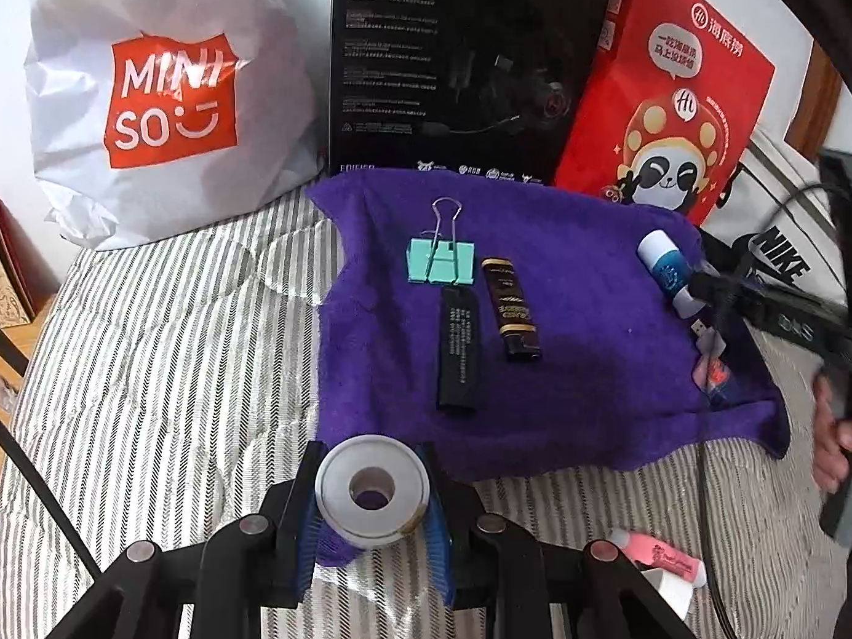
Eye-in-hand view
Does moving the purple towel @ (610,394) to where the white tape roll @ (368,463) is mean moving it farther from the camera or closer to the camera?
closer
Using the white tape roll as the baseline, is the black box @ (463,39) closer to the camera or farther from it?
farther
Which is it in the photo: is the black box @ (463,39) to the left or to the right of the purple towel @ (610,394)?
left
